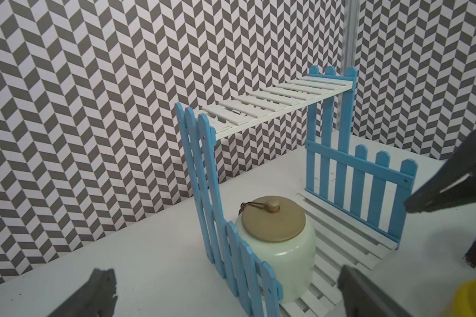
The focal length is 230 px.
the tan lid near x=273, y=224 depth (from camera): 35.1 cm
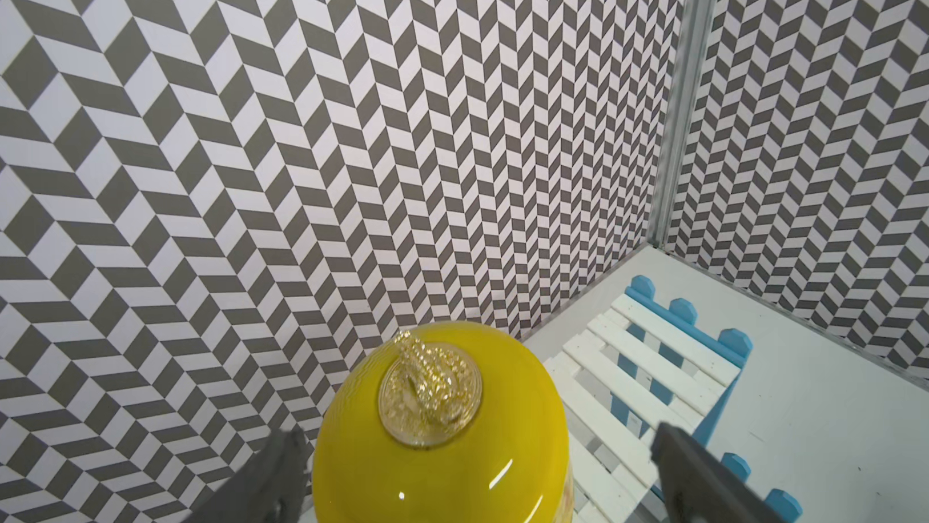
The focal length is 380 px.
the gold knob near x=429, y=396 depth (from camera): 16.5 cm
